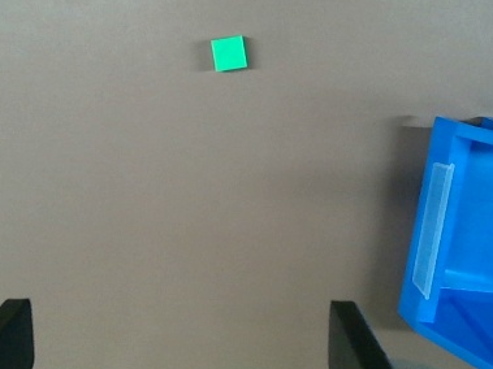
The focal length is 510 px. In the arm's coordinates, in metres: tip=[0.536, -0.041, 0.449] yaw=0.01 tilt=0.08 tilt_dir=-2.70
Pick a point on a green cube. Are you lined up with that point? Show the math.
Green cube: at (228, 50)
Where the gripper would land: (230, 152)
Offset right in the picture ≈ 0.000 m
Offset up in the picture ≈ 0.116 m
Picture right, in the arm's axes = (cos(yaw), sin(yaw)) = (cos(0.01), sin(0.01)) = (1.000, 0.010)
Picture up, in the arm's axes = (-sin(yaw), cos(yaw)) = (-0.010, 1.000)
Move = offset right · picture right + offset up · picture up = 0.000 · (1.000, 0.010) + 0.116 · (-0.010, 1.000) = (-0.001, 0.116) m
Goal = tip + move = (0.536, -0.041) + (-0.001, 0.116) = (0.535, 0.075) m
Length of the move = √((-0.001)² + 0.116²) = 0.116 m
Lined up (within 0.02 m)? 0.116 ≥ 0.02, so no
